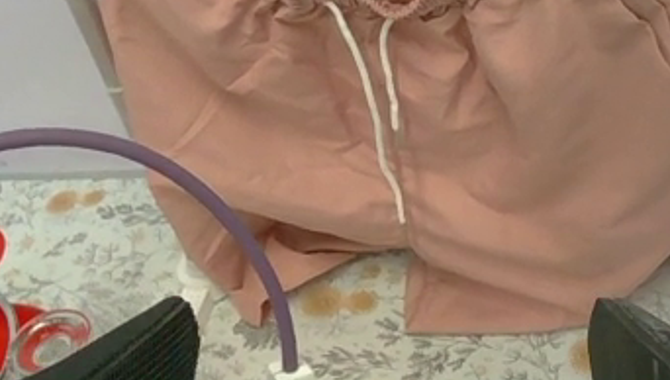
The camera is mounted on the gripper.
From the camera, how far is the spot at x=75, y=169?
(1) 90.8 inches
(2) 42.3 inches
2
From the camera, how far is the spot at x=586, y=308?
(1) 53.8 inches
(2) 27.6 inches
2
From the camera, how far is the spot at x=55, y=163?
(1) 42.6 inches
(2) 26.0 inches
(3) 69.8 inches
1
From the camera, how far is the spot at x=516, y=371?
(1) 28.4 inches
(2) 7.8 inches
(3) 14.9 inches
1
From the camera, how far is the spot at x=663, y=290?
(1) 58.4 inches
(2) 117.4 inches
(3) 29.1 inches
3
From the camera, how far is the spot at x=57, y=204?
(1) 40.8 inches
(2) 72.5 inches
1
